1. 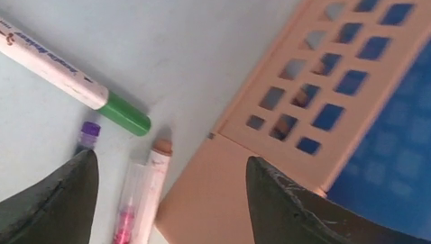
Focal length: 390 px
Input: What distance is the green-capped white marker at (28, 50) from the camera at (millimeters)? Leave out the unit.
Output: 162
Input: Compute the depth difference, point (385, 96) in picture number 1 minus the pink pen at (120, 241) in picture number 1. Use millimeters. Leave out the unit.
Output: -41
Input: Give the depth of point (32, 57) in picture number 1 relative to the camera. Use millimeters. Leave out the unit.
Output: 164
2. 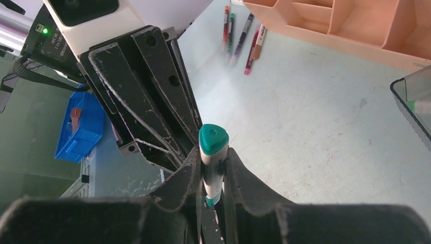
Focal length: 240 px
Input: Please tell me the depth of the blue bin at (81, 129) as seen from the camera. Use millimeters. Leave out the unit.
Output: 812
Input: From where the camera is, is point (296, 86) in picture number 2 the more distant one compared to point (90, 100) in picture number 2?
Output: no
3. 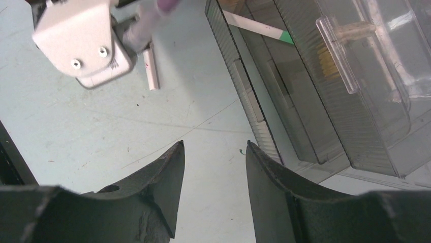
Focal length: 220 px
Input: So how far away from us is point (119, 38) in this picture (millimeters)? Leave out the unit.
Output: 144
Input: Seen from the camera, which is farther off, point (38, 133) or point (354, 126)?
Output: point (38, 133)
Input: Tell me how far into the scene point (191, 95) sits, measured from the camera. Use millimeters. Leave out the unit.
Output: 319
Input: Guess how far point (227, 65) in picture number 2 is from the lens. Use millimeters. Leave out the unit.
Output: 541
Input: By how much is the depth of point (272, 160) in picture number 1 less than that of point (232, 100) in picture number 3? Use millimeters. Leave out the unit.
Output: 132
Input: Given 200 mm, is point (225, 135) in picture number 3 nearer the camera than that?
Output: no
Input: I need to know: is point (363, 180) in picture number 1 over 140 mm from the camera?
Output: yes
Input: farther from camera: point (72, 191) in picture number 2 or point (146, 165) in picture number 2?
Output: point (72, 191) in picture number 2
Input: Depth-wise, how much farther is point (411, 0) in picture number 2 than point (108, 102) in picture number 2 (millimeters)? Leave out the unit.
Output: 83
